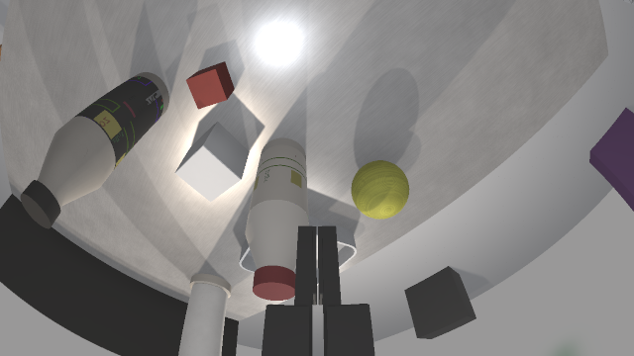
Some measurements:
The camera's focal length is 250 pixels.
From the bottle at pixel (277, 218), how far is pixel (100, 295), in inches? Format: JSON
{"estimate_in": 23.0}
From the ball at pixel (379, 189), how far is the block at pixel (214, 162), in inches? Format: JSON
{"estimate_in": 6.4}
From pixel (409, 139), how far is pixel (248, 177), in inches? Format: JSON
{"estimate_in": 7.8}
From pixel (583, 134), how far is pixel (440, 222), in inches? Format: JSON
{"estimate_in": 69.6}
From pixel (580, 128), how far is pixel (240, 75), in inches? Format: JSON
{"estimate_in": 106.5}
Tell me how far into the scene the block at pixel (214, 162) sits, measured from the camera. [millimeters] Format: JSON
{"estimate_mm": 222}
